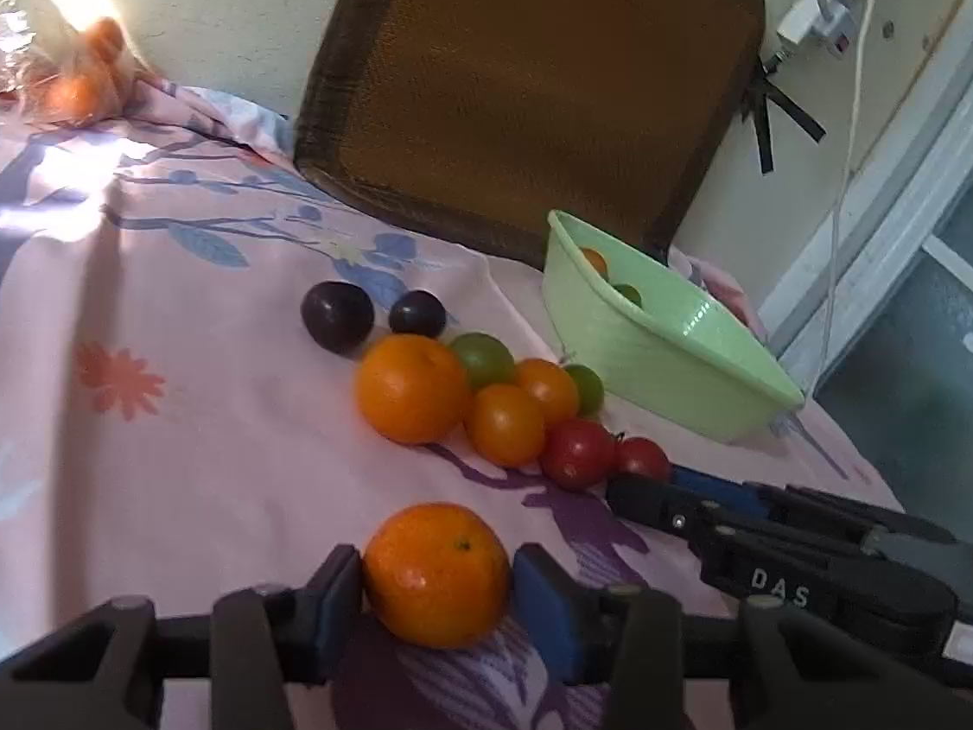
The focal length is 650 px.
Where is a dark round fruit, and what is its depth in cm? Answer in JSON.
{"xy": [337, 313], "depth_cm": 24.1}
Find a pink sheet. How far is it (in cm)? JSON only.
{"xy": [34, 383], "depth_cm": 15.5}
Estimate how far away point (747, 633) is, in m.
0.085
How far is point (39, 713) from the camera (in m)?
0.057
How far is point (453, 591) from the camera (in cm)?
13.6
